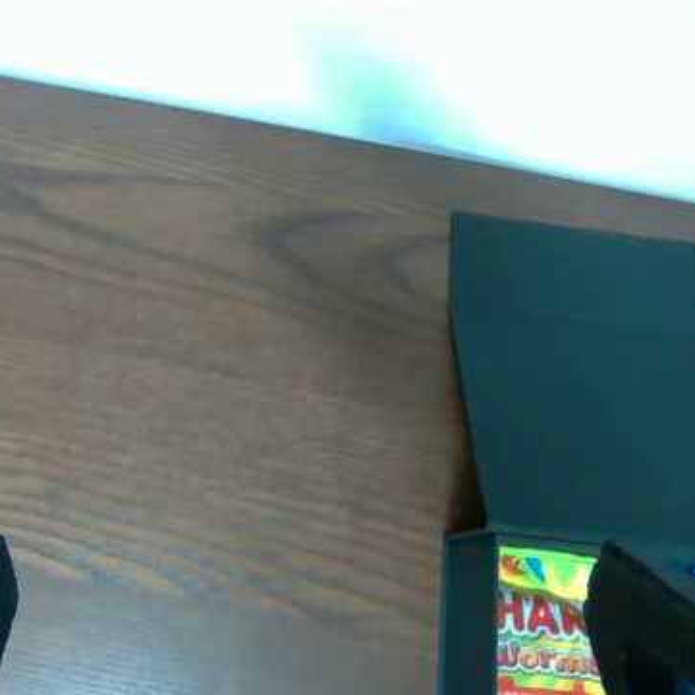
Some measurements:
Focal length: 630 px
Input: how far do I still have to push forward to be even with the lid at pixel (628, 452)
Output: about 23.9 cm
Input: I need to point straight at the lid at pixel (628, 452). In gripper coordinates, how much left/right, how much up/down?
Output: right 20.0 cm, down 15.0 cm
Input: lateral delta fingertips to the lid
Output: right 20.0 cm
